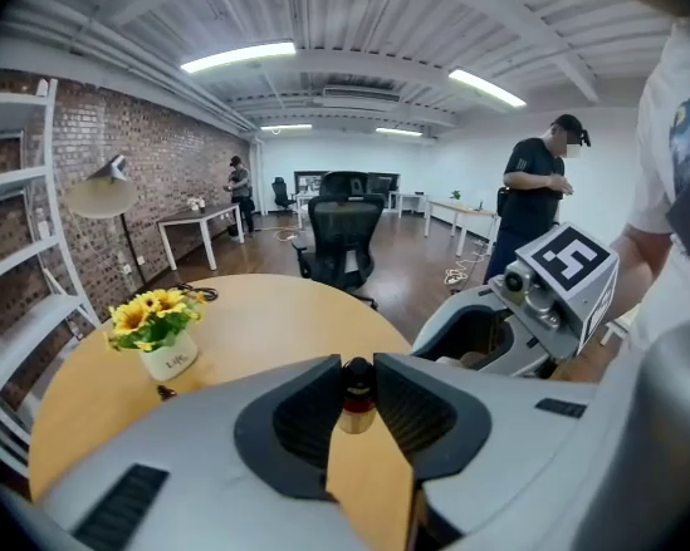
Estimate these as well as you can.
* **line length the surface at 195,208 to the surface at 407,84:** 14 feet
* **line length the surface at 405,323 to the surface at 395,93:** 13 feet
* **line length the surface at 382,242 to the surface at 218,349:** 11 feet
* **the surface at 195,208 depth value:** 8 feet
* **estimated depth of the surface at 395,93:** 8 feet
